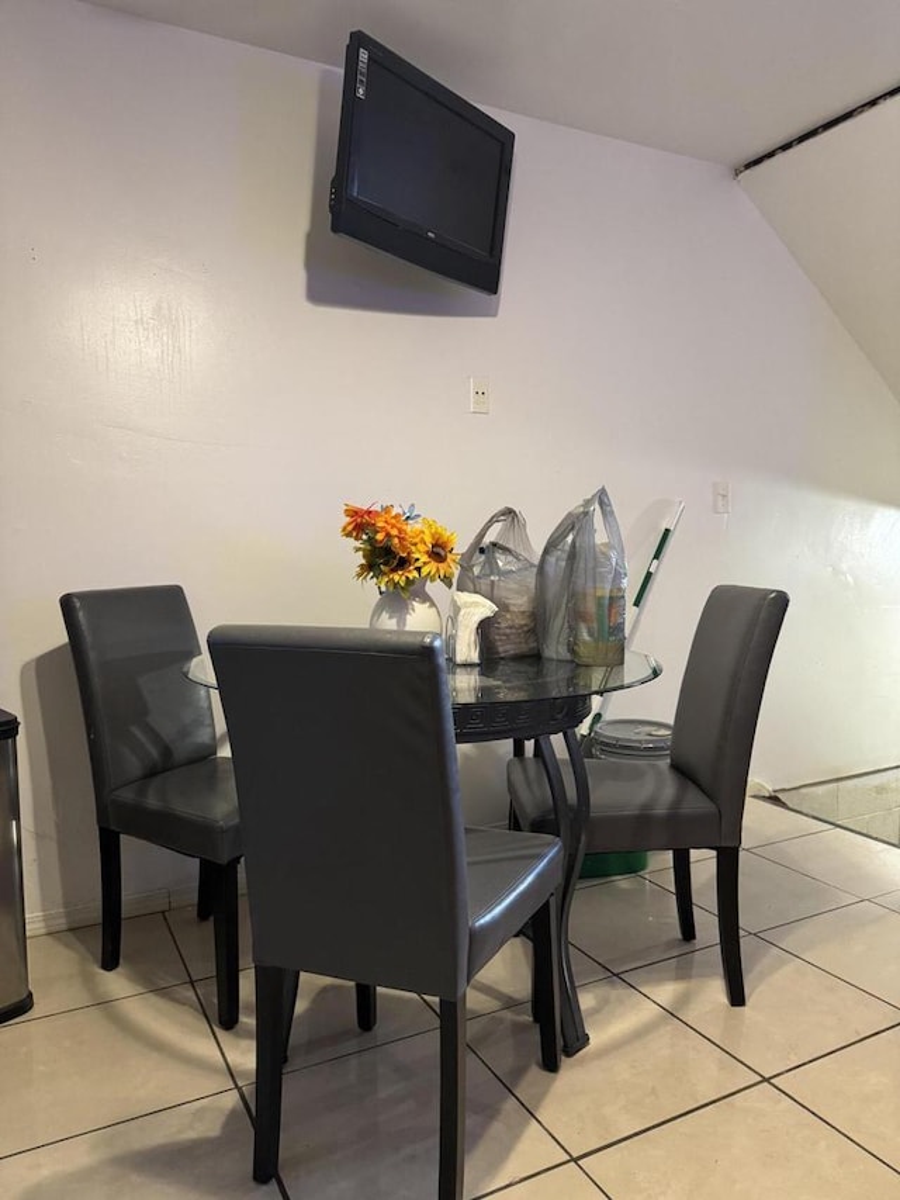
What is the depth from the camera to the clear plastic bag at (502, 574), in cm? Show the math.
Opposite edges: (501, 508), (500, 661)
Real size across the line of sight ≈ 35.6 cm
Size in the image = sqrt((501 - 500)^2 + (661 - 508)^2) = 153 px
Focal length ≈ 880 px
Distance = focal length * real size / size in the image = 880 * 35.6 / 153 = 204.8 cm
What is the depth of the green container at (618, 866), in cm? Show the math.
Opposite edges: (581, 868), (648, 863)
Real size across the line of sight ≈ 21.2 cm
Size in the image = sqrt((648 - 581)^2 + (868 - 863)^2) = 67 px
Distance = focal length * real size / size in the image = 880 * 21.2 / 67 = 278.4 cm
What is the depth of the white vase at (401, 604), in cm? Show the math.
Opposite edges: (369, 619), (441, 619)
Real size across the line of sight ≈ 15.6 cm
Size in the image = 441 - 369 = 72 px
Distance = focal length * real size / size in the image = 880 * 15.6 / 72 = 190.7 cm
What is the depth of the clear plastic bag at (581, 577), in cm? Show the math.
Opposite edges: (599, 487), (593, 666)
Real size across the line of sight ≈ 39.5 cm
Size in the image = sqrt((599 - 593)^2 + (666 - 487)^2) = 179 px
Distance = focal length * real size / size in the image = 880 * 39.5 / 179 = 194.2 cm
